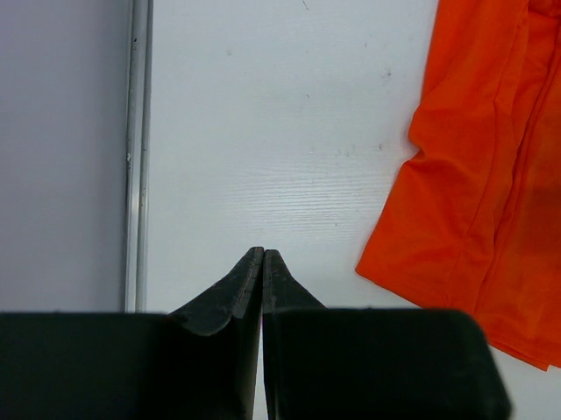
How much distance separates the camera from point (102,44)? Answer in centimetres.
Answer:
Around 42.5cm.
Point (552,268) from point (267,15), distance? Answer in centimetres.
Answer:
Around 42.4cm.
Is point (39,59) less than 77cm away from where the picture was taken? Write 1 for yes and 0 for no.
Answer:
1
